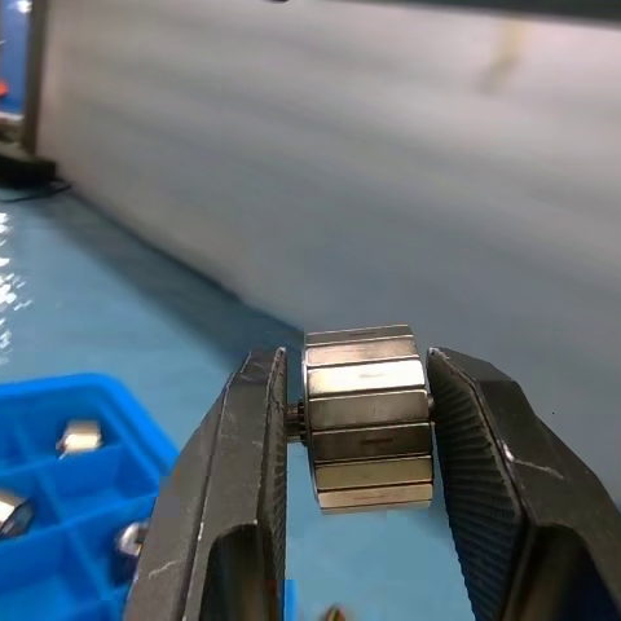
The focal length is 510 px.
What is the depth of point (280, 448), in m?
0.075
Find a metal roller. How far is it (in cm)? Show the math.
Position in the image: (362, 421)
Opposite edges: (352, 330), (364, 509)
Span in the image = sqrt((364 - 352)^2 + (509 - 330)^2) = 179 px
Physical span: about 3.5 cm
Depth = focal length * physical span / span in the image = 510 * 3.5 / 179 = 10.0 cm
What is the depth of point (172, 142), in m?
0.830
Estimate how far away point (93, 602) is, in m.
0.242
